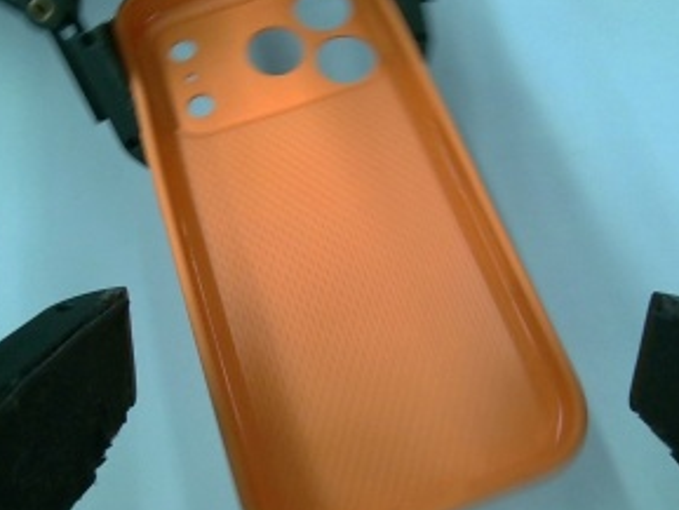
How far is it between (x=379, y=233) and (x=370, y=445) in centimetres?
5.3

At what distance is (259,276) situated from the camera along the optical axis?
13.3 centimetres

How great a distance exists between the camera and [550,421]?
0.125 metres

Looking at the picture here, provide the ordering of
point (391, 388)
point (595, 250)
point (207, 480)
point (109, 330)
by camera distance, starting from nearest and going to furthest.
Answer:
point (109, 330), point (391, 388), point (207, 480), point (595, 250)

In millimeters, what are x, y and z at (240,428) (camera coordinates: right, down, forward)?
(-24, 43, 125)

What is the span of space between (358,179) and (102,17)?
19.7 centimetres

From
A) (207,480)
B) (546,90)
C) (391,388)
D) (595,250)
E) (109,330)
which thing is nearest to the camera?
(109,330)

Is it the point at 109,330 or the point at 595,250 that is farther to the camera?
the point at 595,250

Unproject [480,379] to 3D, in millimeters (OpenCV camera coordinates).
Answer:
(35, 31, 128)

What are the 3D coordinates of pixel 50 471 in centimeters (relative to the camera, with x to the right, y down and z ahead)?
(-3.6, 2.7, 6.2)

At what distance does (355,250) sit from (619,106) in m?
0.158

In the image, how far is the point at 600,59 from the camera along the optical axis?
231mm

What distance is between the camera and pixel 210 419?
0.598 ft

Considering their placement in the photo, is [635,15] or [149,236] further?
[635,15]

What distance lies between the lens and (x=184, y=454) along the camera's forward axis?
0.178 meters

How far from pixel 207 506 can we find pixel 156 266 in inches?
3.66

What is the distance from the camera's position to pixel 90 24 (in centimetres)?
25.4

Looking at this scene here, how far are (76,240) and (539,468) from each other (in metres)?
0.191

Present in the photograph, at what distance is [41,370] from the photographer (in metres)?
0.060

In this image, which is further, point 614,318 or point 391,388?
point 614,318

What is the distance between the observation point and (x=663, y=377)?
0.083 metres

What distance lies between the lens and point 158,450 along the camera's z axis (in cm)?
18.0

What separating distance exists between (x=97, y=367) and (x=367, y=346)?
7.0 centimetres
